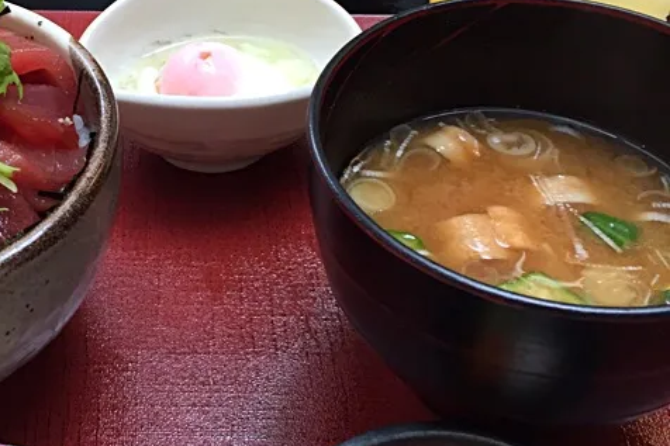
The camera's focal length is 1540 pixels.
Question: Give me the range from the camera to the small white bowl at x=210, y=18. No need to be exact.
Answer: It's 67 cm away.

